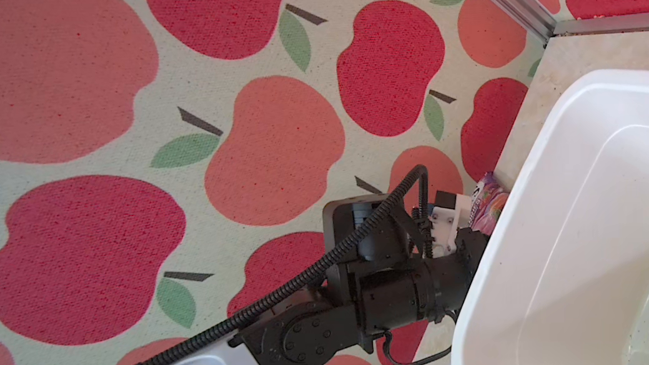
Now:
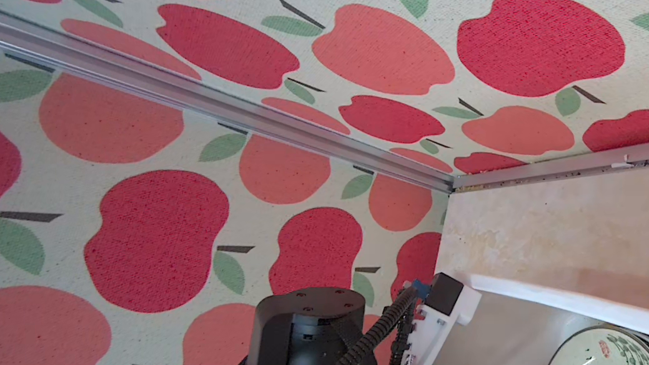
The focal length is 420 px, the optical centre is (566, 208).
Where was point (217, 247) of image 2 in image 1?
[285, 5]
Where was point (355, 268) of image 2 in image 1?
[430, 90]
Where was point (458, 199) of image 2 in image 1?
[560, 44]
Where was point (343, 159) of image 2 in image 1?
out of view
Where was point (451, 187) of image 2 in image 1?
[551, 32]
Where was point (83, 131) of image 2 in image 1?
out of view
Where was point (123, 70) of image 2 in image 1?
out of view
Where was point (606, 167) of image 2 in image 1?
out of view
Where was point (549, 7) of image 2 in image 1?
out of view
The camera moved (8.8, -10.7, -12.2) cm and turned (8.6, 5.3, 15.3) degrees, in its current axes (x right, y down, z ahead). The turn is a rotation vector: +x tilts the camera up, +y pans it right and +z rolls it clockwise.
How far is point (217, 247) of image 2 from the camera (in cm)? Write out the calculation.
Same point in image 1: (285, 5)
Lens distortion: small, but non-square pixels can throw off triangulation
Depth ≈ 63.4 cm
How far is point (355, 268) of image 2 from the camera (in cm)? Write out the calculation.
Same point in image 1: (430, 90)
Lens distortion: small, but non-square pixels can throw off triangulation
Depth ≈ 77.3 cm
